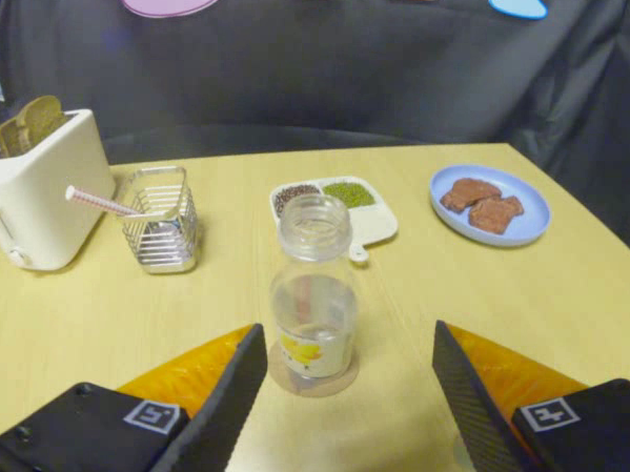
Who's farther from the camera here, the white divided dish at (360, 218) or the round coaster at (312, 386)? white divided dish
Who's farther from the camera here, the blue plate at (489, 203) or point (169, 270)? blue plate at (489, 203)
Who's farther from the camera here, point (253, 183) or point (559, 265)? point (253, 183)
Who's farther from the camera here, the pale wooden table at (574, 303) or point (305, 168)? point (305, 168)
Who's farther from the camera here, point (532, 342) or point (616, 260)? point (616, 260)
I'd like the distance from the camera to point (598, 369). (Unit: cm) 25.6
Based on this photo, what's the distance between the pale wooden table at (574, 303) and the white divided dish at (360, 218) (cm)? 31.3
